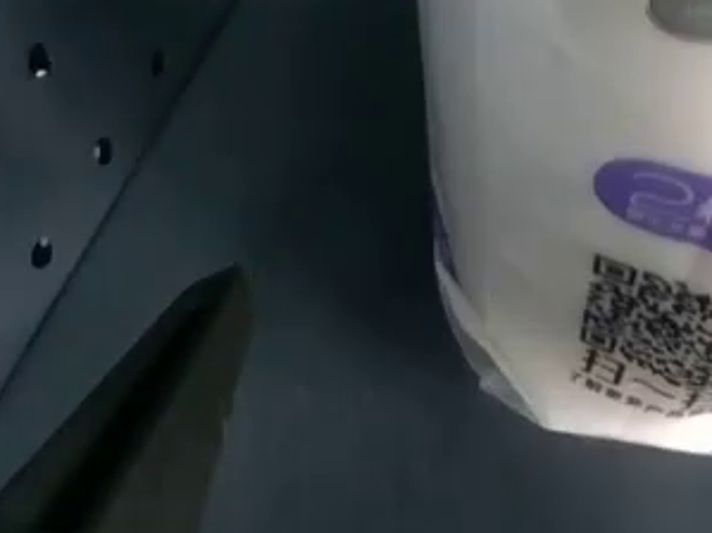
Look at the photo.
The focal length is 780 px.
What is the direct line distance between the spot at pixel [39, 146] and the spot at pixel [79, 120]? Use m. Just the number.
0.011

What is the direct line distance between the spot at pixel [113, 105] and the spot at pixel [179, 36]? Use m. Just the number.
0.025

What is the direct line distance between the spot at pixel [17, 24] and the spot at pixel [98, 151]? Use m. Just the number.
0.033

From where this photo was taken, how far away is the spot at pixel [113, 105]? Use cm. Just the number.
16.7

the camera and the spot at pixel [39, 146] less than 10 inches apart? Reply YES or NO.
YES

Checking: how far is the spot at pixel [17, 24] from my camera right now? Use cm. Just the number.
14.2

